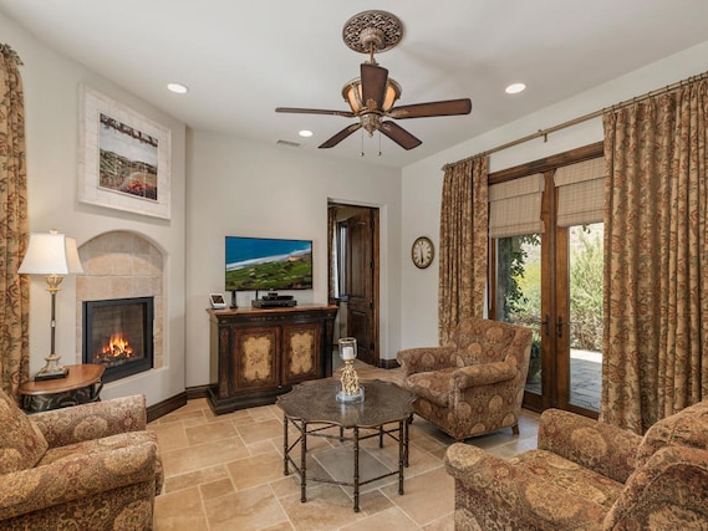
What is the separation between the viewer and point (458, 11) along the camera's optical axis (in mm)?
2294

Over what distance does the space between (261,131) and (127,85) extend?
1.37 meters

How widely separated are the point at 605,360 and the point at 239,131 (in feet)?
14.0

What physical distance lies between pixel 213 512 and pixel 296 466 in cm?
57

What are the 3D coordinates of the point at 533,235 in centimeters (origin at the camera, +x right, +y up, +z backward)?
(189, 32, -390)

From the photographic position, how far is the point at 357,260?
20.2 feet

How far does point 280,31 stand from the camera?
96.9 inches

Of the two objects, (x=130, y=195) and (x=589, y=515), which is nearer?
(x=589, y=515)

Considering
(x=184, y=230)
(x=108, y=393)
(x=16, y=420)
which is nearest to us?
(x=16, y=420)

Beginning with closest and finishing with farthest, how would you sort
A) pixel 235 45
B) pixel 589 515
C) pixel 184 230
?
1. pixel 589 515
2. pixel 235 45
3. pixel 184 230

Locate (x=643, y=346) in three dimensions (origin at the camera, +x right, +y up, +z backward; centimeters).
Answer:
(225, -63, -288)

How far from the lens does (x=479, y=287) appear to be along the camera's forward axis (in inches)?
164

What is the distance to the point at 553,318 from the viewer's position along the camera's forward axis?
3.68 meters

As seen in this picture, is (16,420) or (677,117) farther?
(677,117)

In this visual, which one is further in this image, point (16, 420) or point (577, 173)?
point (577, 173)

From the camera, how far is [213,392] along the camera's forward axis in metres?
3.87

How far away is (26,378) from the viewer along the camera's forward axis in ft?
7.80

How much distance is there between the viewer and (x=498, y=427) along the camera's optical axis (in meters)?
3.08

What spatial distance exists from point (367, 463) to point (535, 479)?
160 centimetres

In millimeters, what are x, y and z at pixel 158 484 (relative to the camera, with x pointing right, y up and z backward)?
(-999, -1117, -1825)

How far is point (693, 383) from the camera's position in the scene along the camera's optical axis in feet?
8.38

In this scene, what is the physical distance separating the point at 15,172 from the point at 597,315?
183 inches

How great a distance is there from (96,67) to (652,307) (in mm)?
4770
